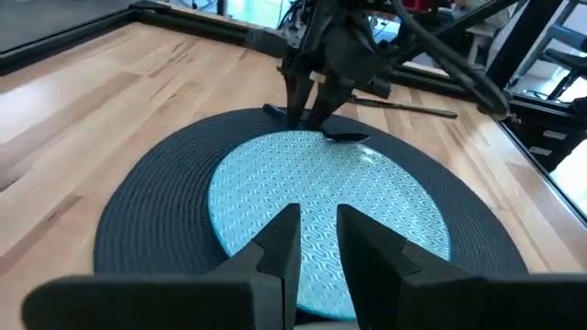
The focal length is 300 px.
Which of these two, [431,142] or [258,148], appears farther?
[431,142]

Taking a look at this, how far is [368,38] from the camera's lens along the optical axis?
29.8cm

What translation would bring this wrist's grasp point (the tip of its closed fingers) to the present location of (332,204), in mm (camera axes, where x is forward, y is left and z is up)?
(176, -25, -16)

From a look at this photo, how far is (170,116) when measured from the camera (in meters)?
0.368

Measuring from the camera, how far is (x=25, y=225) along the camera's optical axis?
0.220 m

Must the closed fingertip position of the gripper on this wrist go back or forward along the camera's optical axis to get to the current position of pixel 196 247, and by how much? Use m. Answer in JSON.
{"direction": "forward", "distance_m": 0.120}

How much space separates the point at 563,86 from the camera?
2502 millimetres

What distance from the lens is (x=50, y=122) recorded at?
1.035ft

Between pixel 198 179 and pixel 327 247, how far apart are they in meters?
0.140

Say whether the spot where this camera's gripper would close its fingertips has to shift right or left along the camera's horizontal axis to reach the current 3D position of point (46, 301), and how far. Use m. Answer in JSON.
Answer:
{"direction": "left", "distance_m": 0.038}

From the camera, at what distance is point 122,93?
0.387m

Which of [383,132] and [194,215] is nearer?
[194,215]

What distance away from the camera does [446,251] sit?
0.838ft

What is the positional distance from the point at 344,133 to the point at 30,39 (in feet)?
1.490

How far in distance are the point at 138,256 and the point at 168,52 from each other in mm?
417

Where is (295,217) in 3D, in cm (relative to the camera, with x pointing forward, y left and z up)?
(9.2, 0.0, -1.5)

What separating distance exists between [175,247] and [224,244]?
0.125 feet

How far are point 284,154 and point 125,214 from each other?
0.532 feet

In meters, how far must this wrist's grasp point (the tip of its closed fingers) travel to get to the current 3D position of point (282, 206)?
0.163

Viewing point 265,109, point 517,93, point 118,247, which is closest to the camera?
point 118,247

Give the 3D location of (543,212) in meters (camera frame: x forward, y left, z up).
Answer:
(0.362, -0.305, -0.054)

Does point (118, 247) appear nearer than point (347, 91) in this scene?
Yes

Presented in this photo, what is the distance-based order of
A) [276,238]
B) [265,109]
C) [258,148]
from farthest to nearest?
1. [265,109]
2. [258,148]
3. [276,238]

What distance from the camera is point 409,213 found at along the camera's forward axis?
0.293m

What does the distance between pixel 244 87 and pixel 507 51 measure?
48.9 cm

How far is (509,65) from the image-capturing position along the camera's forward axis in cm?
55.6

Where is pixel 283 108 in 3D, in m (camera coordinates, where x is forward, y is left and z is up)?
(0.429, 0.017, 0.086)
